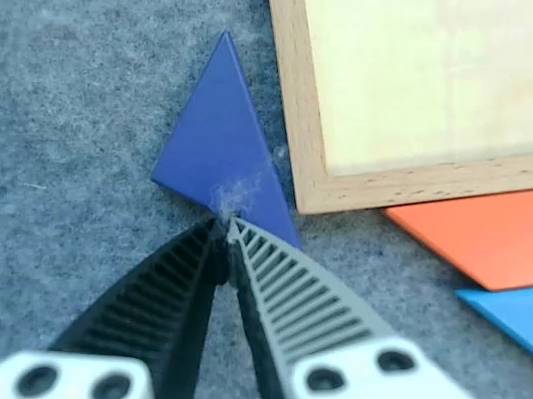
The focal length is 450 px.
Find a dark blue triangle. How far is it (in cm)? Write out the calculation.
Pixel: (220, 143)
Edges: (151, 177), (264, 139)
Apparent size = √((264 - 151)² + (177 - 139)²) = 119 px
True size ≈ 3.2 cm
Depth = focal length · true size / apparent size = 450 · 3.2 / 119 = 12.1 cm
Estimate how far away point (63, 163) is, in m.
0.133
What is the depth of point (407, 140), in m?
0.124
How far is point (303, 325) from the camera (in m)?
0.084
